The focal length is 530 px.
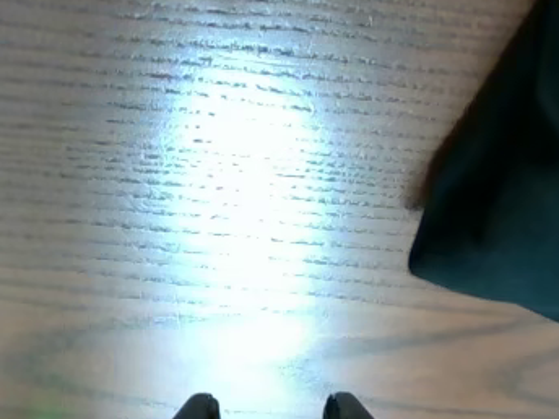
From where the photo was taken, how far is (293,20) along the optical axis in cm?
12.2

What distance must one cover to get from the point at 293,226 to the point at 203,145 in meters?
0.040

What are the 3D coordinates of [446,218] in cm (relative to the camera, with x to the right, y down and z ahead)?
(5.1, 0.3, 16.1)

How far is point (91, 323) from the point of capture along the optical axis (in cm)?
18.9

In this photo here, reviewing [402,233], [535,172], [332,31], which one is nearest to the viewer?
[332,31]

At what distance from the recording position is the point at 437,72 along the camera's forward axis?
13.3 cm

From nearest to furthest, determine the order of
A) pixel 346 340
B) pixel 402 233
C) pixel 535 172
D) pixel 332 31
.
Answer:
1. pixel 332 31
2. pixel 535 172
3. pixel 402 233
4. pixel 346 340

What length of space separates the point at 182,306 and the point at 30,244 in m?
0.055

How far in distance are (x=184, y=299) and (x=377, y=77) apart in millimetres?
101

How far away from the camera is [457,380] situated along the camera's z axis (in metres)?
0.233

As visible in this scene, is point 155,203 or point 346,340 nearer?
point 155,203

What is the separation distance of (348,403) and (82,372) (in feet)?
0.522

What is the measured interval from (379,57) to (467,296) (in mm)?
105

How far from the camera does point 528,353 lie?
0.223m

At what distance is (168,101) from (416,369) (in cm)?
15.9

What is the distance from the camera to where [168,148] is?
0.467ft

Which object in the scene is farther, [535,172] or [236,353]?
[236,353]

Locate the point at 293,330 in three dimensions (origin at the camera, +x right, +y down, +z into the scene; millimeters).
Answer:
(5, 46, 200)

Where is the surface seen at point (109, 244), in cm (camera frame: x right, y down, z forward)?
(-5.3, 1.1, 16.4)

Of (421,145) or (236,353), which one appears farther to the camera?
(236,353)

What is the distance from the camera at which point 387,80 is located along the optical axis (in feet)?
0.438

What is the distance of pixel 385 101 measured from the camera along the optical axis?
0.137 metres

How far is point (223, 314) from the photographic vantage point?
19.0 cm
